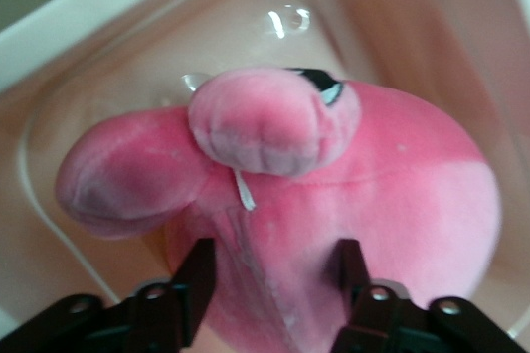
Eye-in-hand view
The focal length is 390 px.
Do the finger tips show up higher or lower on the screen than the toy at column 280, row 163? The finger tips are lower in the shot.
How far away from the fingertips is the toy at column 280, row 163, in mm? Estimated at 51 millimetres.
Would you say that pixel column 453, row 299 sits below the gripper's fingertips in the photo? Yes.
